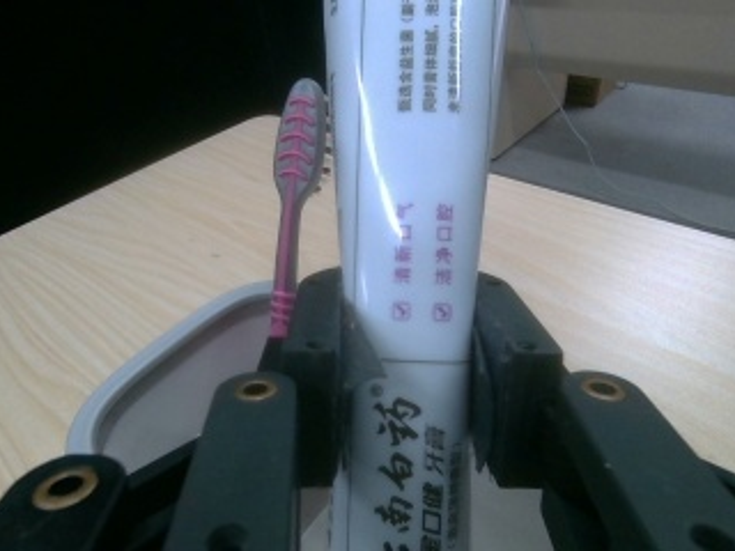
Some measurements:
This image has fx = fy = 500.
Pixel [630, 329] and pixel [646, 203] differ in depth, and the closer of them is pixel [630, 329].
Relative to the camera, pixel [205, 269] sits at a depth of 13.8 inches.
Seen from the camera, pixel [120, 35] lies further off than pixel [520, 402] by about 18.5 inches.
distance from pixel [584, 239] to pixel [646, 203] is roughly 51.4 inches
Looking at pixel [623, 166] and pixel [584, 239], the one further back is pixel [623, 166].
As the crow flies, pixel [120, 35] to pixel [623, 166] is 60.2 inches.
